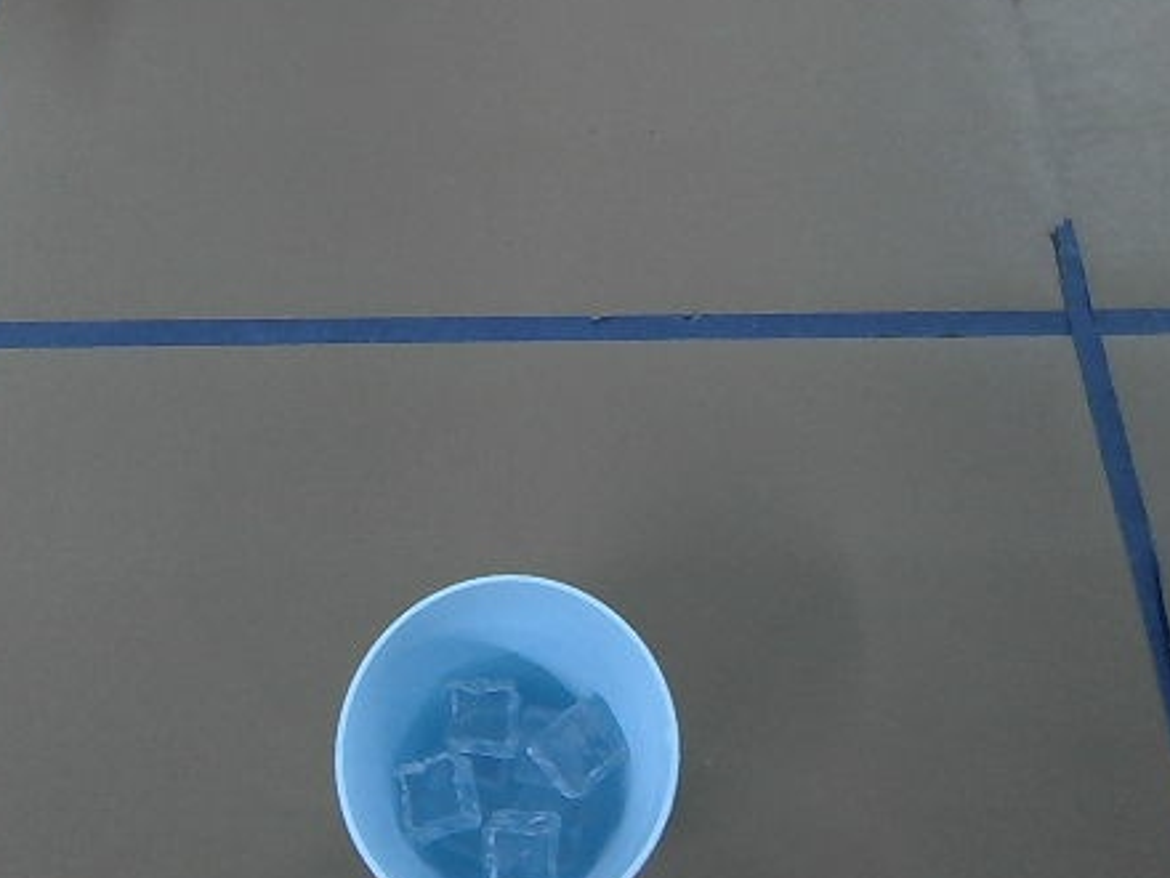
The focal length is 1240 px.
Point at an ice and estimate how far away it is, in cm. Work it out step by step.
Position in the image: (575, 748)
Endpoints: (547, 775), (615, 719)
Apparent size = √((615 − 547)² + (775 − 719)²) = 88 px
Real size ≈ 2.3 cm
Depth = focal length × real size ÷ apparent size = 1240 × 2.3 ÷ 88 = 32.4 cm
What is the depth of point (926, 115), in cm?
46.2
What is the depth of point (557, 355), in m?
0.414
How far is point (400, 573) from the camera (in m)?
0.379
